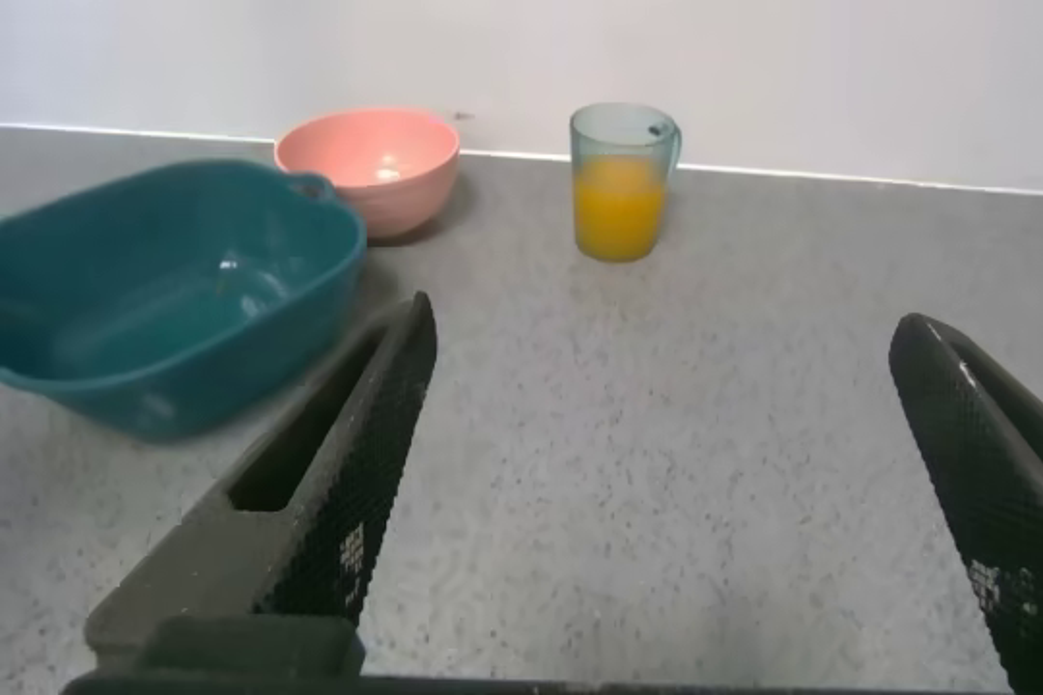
| the liquid aperture needed | 71 mm |
| Euclidean the liquid near (620, 184)–the pink bowl near (385, 151) | 245 mm |
| the liquid depth estimate | 484 mm |
| camera depth of the pink bowl | 581 mm |
